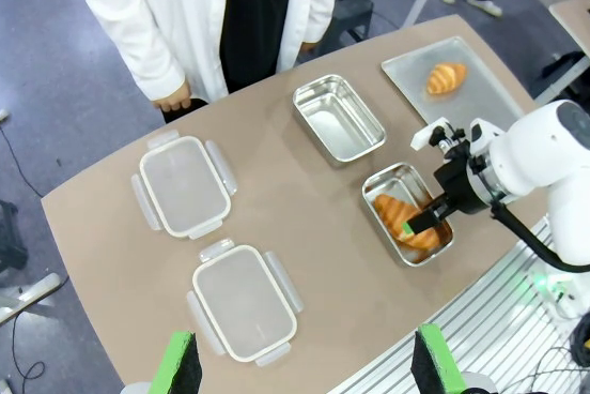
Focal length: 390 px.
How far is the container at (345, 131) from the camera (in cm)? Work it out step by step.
Actual size ≈ 18.4 cm
Edge pixels: (313, 81), (362, 155)
Apparent size = √((362 − 313)² + (155 − 81)²) = 89 px
Depth = focal length × actual size ÷ apparent size = 390 × 18.4 ÷ 89 = 80.6 cm
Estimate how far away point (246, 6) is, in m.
0.614
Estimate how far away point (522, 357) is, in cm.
86.3
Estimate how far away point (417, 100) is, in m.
0.848
